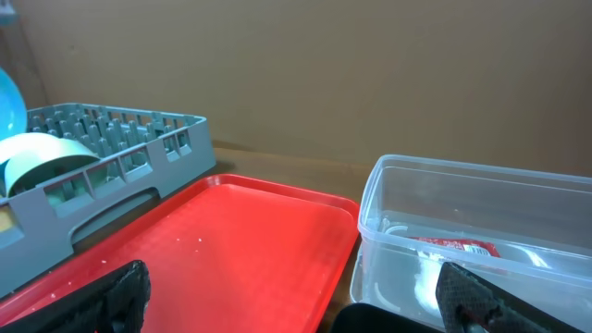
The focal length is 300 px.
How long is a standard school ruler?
About 30 cm
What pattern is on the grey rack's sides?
Rows of open slots
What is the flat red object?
Tray
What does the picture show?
A red tray sits between a grey dish rack holding some dishes and a clear plastic container with a red packet inside.
side-to-side offset of the pale bowl at pixel (42,152) from fingertips
(in centimetres) Format: JSON Positive means right.
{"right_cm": -31.8}
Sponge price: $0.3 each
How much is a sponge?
$0.3 each
